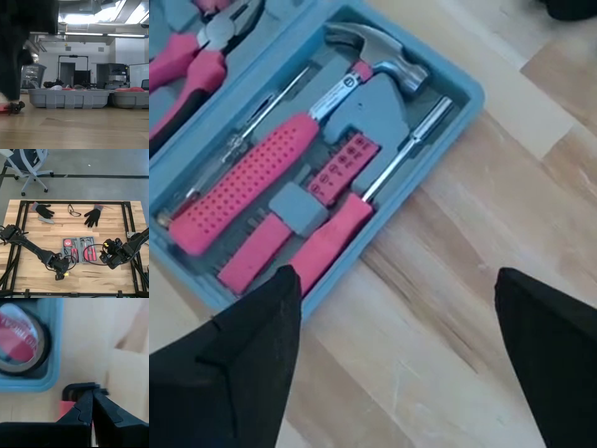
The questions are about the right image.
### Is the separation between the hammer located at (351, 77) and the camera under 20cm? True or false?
False

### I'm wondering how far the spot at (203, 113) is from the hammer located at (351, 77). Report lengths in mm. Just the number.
95

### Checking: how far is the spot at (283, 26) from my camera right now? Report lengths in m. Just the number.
0.263

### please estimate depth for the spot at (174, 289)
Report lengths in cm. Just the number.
24.8

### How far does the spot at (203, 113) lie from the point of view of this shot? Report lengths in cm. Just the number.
24.9

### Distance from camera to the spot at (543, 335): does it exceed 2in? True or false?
True

